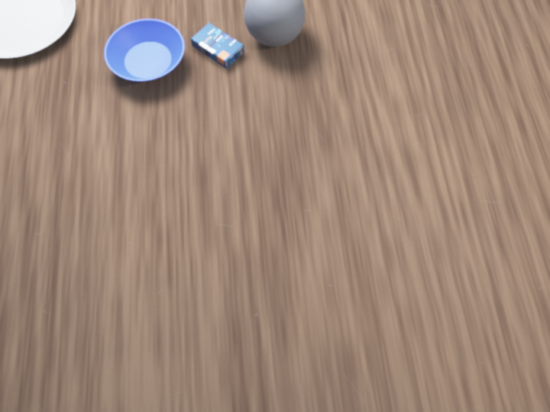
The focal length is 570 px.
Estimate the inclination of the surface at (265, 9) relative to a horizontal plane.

38°

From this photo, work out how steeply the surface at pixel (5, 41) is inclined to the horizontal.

0°

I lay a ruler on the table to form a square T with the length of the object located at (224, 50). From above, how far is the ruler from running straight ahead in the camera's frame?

39°

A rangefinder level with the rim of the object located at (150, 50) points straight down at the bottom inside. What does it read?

18 mm

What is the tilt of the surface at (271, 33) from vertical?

10°

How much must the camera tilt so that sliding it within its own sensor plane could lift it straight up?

64°

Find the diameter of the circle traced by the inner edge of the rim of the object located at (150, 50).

82 mm

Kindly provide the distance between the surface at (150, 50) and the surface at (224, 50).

85 mm

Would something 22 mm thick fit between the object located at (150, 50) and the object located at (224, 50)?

no

